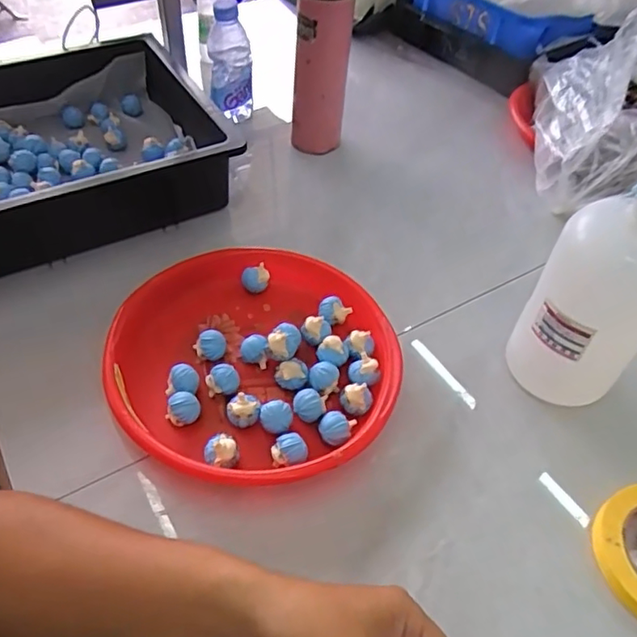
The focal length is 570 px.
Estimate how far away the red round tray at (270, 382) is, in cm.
52.0
